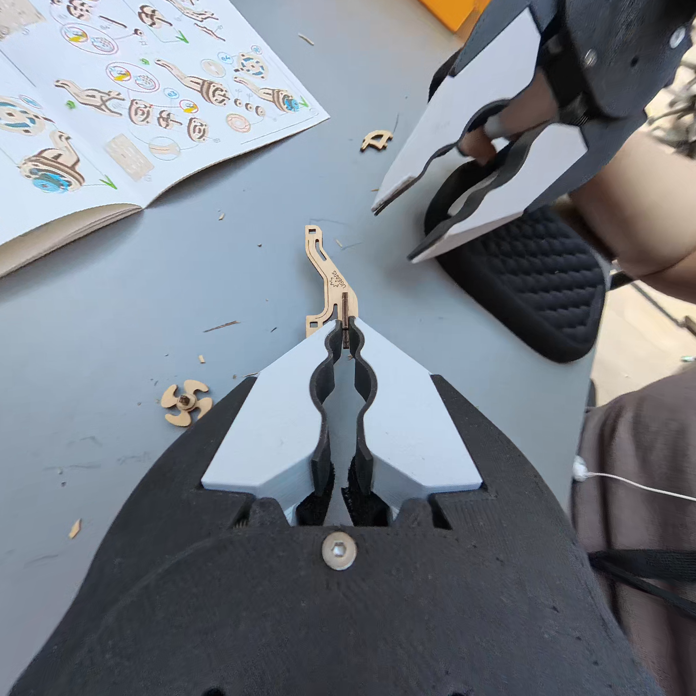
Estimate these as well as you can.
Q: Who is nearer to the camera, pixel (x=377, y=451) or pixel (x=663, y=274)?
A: Pixel (x=377, y=451)
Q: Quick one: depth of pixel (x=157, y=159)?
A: 160 mm
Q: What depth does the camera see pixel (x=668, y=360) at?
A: 1658 mm
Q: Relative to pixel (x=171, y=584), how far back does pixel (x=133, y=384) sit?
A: 91 mm
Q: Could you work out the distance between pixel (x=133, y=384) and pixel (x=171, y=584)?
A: 119 mm
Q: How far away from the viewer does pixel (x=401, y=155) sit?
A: 150 mm
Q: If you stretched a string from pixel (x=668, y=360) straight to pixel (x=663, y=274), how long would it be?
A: 2022 mm
